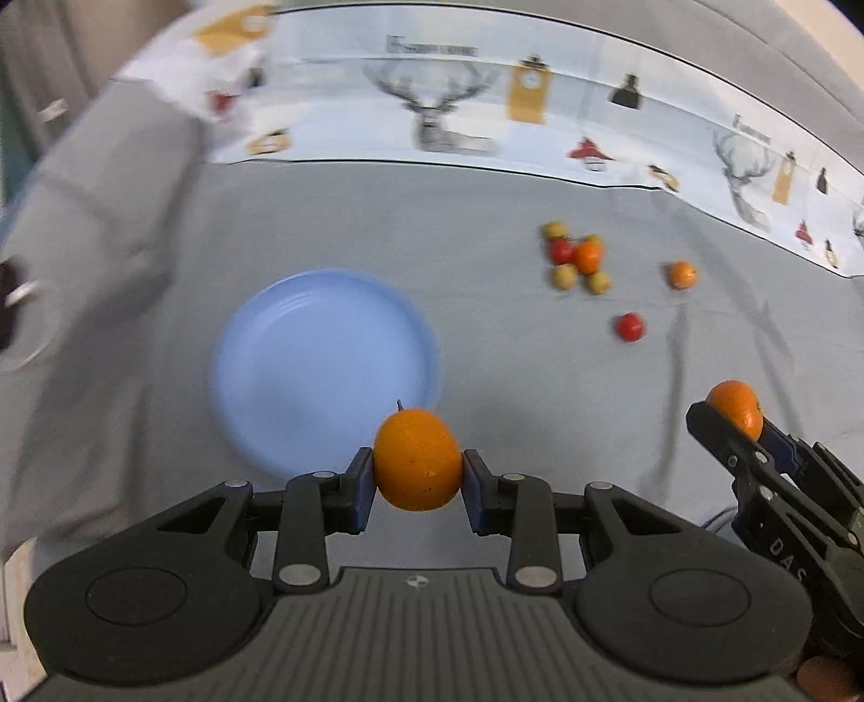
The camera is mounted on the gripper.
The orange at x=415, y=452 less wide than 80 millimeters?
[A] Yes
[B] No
A
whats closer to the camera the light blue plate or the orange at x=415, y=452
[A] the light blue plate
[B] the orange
B
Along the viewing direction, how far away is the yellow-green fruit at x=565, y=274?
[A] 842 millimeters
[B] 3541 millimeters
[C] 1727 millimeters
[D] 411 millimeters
D
